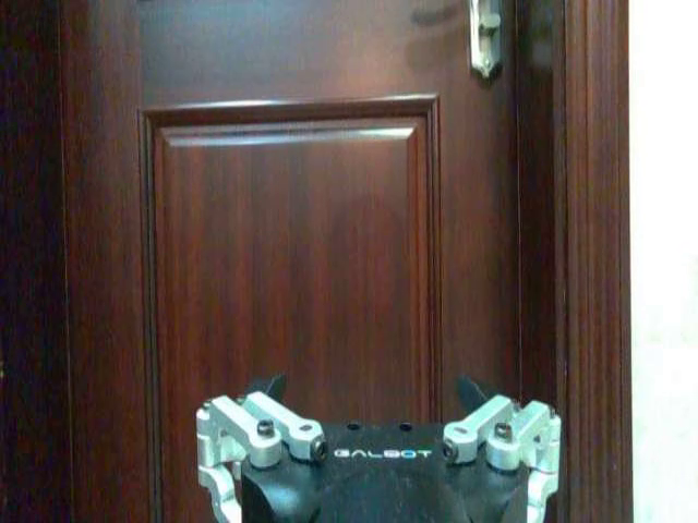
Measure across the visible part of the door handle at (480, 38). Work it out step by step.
Actual span ≈ 4.1 cm
Edge pixels: (470, 39), (499, 38)
Span in the image = √((499 - 470)² + (39 - 38)²) = 29 px
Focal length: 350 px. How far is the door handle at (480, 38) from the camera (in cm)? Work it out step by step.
Depth = focal length × actual span / span in the image = 350 × 4.1 / 29 = 49.5 cm
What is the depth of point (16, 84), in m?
0.454
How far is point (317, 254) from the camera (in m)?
0.525
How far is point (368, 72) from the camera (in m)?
0.523
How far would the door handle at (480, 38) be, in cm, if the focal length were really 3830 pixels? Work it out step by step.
Depth = focal length × actual span / span in the image = 3830 × 4.1 / 29 = 541.5 cm
